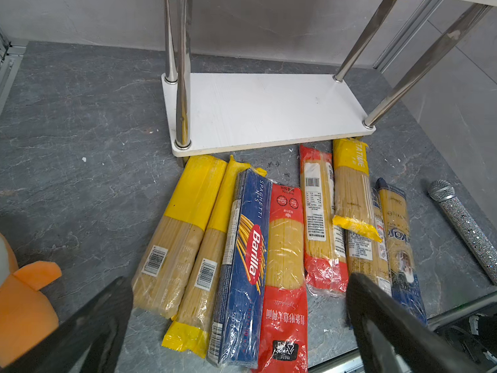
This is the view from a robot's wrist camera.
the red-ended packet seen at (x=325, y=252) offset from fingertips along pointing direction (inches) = 9.0
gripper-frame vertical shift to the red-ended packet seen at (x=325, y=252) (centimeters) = down by 22.4
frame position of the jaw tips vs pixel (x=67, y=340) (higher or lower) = higher
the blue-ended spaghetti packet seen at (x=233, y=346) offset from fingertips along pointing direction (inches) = 3.7
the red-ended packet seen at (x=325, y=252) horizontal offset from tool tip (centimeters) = right by 15.8
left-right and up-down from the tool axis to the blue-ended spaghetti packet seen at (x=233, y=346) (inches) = left by 0.3, then down by 9.1
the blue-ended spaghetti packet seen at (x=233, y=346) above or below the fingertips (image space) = below
